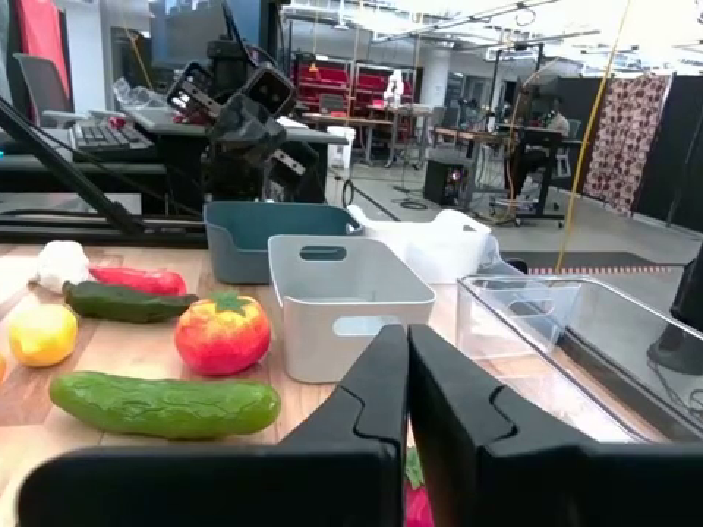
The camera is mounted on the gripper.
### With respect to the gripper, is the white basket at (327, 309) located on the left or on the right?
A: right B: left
B: left

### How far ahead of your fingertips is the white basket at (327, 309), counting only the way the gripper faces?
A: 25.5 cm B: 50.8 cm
A: 25.5 cm

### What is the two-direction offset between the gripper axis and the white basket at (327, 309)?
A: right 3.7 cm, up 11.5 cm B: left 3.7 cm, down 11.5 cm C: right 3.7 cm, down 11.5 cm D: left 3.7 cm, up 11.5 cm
B: left 3.7 cm, down 11.5 cm

